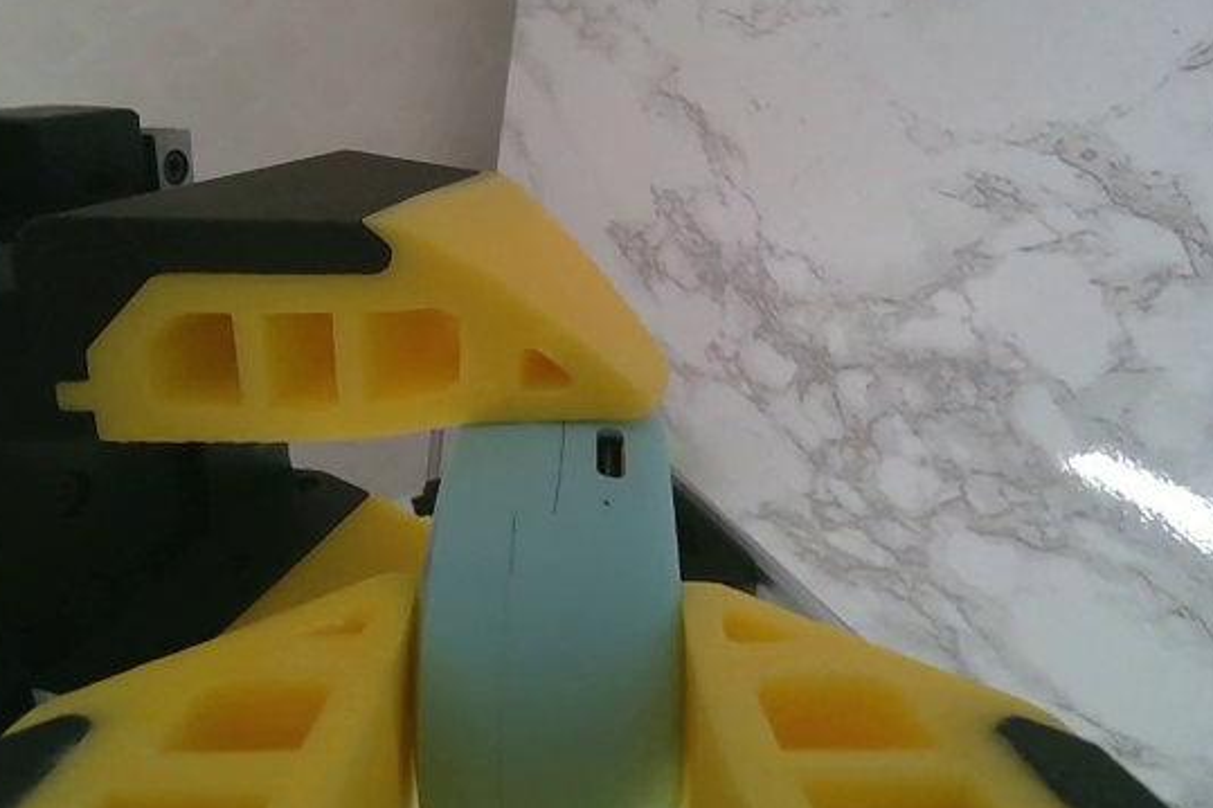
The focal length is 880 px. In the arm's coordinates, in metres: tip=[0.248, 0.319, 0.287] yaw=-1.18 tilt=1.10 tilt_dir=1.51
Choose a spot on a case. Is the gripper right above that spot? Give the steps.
Case: at (547, 635)
Spot straight below the gripper: right of the image
Error right in the image ≈ 0.012 m (as if seen from straight overhead; perspective puts the point's pixel left of the landing spot)
Error up in the image ≈ 0.004 m
Image right, in the arm's axes = (cos(yaw), sin(yaw)) = (cos(-1.18), sin(-1.18)) = (0.381, -0.925)
Image up, in the arm's axes = (-sin(yaw), cos(yaw)) = (0.925, 0.381)
Move = error right · image right + error up · image up = 0.012 · (0.381, -0.925) + 0.004 · (0.925, 0.381) = (0.008, -0.010) m
New position = tip + move = (0.248, 0.319) + (0.008, -0.010) = (0.256, 0.309) m
Distance to move = √(0.008² + (-0.010)²) = 0.013 m
Lined up (within 0.02 m)? 0.013 < 0.02, so yes
